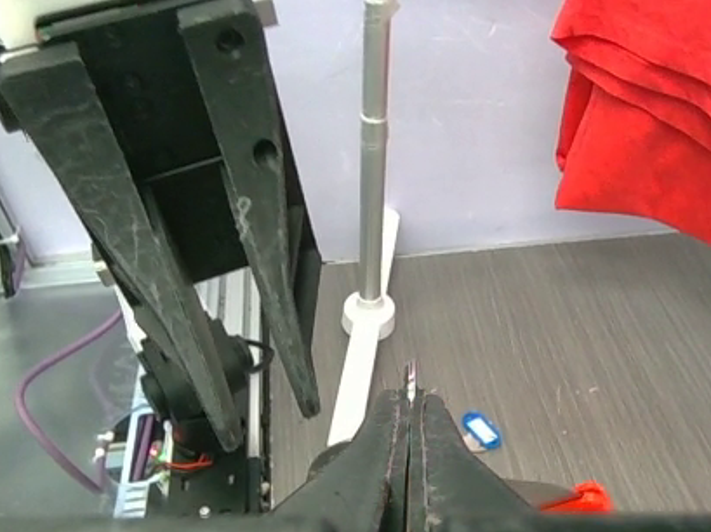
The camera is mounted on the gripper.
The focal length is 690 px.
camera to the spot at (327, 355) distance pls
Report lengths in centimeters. 74.5 centimeters, roughly.
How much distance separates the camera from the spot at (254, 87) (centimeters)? That's 20.6 centimeters.
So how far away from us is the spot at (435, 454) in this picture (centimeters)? Roughly 10.1 centimeters.
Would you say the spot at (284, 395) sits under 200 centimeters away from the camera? yes
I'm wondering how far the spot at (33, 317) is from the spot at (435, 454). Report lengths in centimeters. About 81.2 centimeters, straight-line.
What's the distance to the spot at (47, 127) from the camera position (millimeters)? It's about 195 millimeters away.
